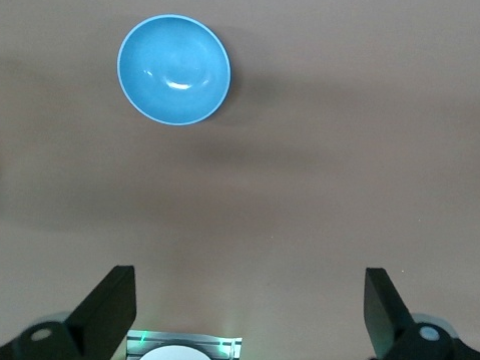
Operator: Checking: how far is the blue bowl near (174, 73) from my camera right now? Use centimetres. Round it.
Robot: About 50 cm
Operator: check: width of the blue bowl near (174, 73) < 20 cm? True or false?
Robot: True
